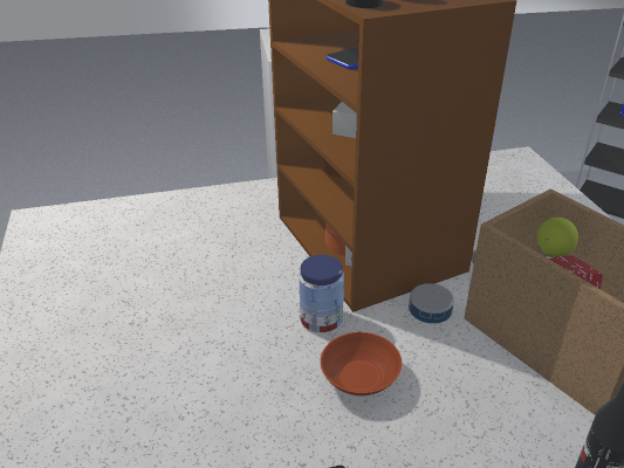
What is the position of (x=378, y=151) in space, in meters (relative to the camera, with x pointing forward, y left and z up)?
(0.988, -0.110, 0.135)

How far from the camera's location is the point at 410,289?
1210mm

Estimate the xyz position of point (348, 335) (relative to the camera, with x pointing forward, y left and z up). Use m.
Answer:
(1.064, -0.065, -0.177)

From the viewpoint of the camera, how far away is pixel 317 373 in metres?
1.046

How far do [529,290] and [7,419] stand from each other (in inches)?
33.51

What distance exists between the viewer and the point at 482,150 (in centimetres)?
109.1

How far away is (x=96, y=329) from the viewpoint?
114.8cm

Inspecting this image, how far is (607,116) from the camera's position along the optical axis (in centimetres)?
258.5

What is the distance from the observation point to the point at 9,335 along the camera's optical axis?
44.90 inches

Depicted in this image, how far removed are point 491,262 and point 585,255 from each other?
0.668 feet

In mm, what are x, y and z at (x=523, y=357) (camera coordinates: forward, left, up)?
(1048, -375, -218)

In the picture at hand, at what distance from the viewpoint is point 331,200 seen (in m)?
1.226

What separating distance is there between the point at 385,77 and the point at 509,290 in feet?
1.368

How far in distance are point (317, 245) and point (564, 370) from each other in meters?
0.575

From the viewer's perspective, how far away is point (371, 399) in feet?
3.272

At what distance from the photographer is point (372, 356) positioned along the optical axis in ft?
3.480
